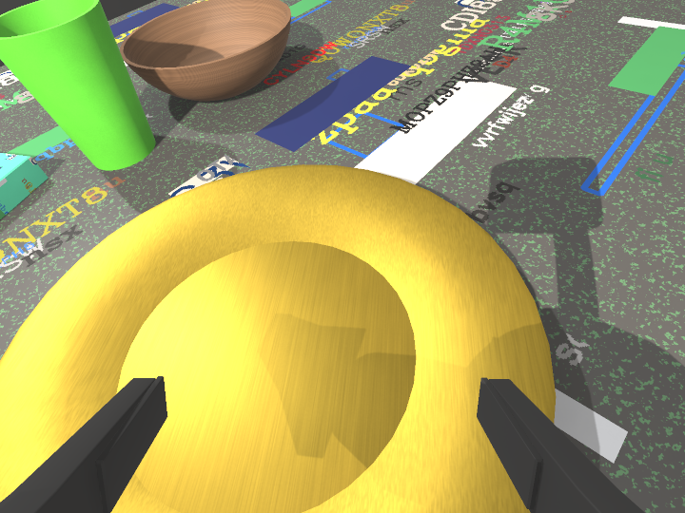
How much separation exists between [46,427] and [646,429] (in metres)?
0.239

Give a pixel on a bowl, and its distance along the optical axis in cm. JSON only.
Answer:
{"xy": [209, 42], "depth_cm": 41.2}

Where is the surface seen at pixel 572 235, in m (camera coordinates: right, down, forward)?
(0.122, -0.011, 0.222)

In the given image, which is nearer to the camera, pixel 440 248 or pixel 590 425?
pixel 590 425

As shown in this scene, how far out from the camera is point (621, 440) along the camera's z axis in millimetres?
156

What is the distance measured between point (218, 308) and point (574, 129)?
0.254 m

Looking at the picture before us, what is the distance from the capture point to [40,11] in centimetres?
28.1

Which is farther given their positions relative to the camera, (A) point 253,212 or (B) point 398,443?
(A) point 253,212

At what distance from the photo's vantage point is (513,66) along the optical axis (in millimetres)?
343

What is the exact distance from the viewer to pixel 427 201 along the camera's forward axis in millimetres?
226

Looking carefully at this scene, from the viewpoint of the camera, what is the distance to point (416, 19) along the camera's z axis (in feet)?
1.410

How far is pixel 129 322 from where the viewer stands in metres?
0.213

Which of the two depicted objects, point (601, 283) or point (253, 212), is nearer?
point (601, 283)

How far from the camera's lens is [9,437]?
0.170 meters

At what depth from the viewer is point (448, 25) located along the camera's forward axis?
0.411 metres

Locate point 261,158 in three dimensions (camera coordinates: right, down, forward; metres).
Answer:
(-0.059, -0.071, 0.304)

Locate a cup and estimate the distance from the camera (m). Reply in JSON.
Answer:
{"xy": [78, 78], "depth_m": 0.261}

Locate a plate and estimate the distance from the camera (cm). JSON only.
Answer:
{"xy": [287, 349], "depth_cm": 19.4}

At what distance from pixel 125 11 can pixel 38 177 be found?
730 millimetres

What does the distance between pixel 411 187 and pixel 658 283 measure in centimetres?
12.7
